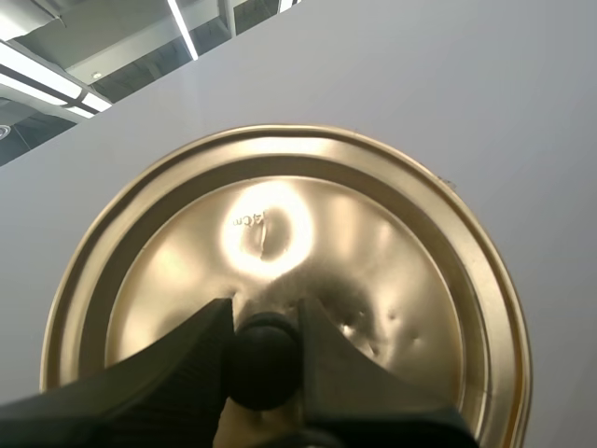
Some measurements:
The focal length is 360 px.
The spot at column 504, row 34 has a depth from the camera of 43 cm.
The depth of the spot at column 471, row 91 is 40 cm.
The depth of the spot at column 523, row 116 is 39 cm.
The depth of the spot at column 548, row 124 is 38 cm.
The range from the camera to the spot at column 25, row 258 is 39 cm.
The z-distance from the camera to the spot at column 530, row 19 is 43 cm.
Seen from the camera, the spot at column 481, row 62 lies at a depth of 41 cm.
